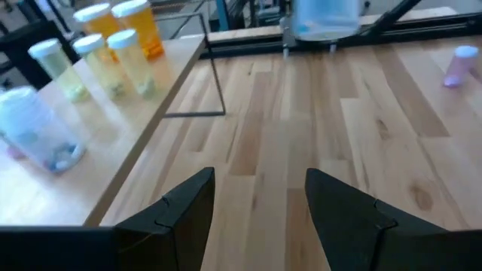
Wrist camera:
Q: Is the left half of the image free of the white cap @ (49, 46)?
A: no
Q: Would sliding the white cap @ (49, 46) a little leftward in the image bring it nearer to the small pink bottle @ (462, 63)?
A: no
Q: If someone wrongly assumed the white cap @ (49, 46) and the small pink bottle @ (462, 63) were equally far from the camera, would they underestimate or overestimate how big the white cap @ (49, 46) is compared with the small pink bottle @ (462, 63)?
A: overestimate
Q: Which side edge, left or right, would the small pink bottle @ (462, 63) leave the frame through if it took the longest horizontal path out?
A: left
